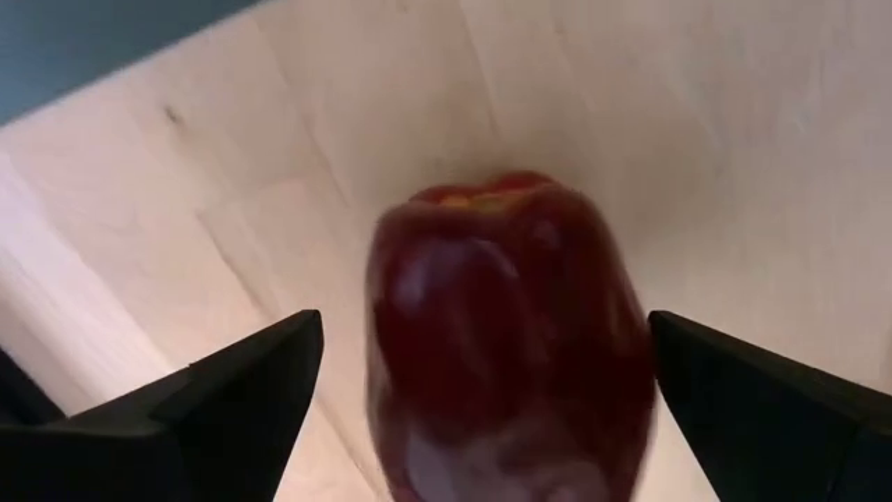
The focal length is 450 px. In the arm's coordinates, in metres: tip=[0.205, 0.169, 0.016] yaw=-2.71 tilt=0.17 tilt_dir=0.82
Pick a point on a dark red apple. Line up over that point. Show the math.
Dark red apple: pixel (509, 342)
Going straight down, the gripper lands at: (491, 333)
Offset right in the picture: about 0.005 m
Offset up in the picture: about 0.012 m
Picture right, in the arm's axes = (cos(yaw), sin(yaw)) = (cos(-2.71), sin(-2.71)) = (-0.908, -0.418)
Picture up, in the arm's axes = (-sin(yaw), cos(yaw)) = (0.418, -0.908)
Move = offset right * picture right + offset up * picture up = 0.005 * (-0.908, -0.418) + 0.012 * (0.418, -0.908) = (0.000, -0.013) m
Target = tip + move = (0.205, 0.169) + (0.000, -0.013) = (0.205, 0.156) m
Distance to move = sqrt(0.000^2 + (-0.013)^2) = 0.013 m
Lined up to begin with (within 0.02 m)? 0.013 < 0.02, so yes
